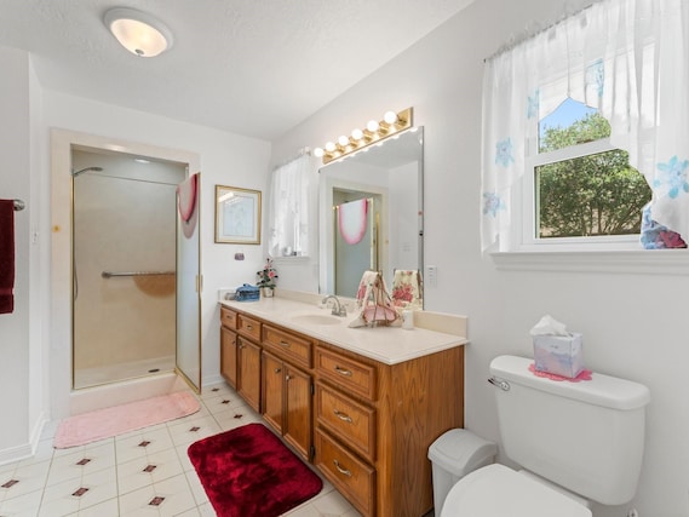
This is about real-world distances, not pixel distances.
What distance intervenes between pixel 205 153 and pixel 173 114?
0.39m

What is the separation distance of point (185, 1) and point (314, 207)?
1547 mm

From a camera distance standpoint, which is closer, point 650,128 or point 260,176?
point 650,128

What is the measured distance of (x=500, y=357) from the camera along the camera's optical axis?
140cm

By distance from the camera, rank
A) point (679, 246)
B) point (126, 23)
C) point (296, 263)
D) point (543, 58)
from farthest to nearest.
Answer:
point (296, 263) → point (126, 23) → point (543, 58) → point (679, 246)

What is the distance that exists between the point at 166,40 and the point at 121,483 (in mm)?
2427

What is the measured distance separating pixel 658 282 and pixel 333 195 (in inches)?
76.7

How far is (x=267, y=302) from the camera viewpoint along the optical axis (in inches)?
117

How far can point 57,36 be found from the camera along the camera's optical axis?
6.04 ft

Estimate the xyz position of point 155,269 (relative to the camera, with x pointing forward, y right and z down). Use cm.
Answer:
(372, -213, 12)

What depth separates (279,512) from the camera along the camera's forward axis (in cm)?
158

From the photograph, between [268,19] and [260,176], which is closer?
[268,19]

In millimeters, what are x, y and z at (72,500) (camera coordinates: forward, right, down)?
(1646, -1366, 1213)

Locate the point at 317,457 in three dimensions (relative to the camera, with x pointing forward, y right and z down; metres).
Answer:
(1.74, -0.14, 1.04)

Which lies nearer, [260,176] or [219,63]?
[219,63]

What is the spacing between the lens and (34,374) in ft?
7.14

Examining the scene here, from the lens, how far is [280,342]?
2065mm

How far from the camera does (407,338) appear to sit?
1.65m

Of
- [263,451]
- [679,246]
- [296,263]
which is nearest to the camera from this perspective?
[679,246]

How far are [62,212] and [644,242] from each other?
3.38 meters

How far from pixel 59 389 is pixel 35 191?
1.45 m

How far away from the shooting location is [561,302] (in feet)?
4.41

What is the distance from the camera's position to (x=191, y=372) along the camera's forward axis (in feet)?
9.79
